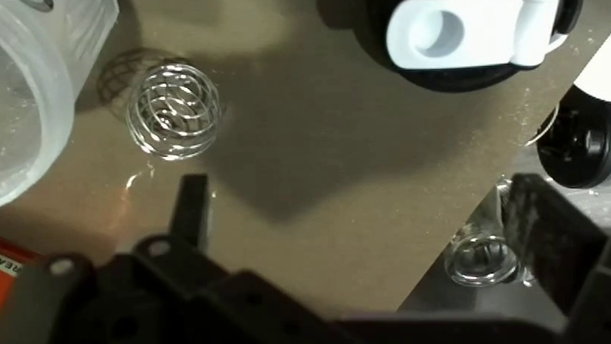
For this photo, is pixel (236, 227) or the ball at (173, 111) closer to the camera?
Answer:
ball at (173, 111)
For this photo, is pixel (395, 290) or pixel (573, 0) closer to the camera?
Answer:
pixel (573, 0)
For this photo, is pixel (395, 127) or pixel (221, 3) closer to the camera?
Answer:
pixel (221, 3)
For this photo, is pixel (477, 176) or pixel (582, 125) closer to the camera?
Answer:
pixel (477, 176)
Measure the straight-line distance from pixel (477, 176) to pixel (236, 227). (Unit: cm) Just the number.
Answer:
16.3
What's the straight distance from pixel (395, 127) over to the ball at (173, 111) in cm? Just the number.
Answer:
13.4
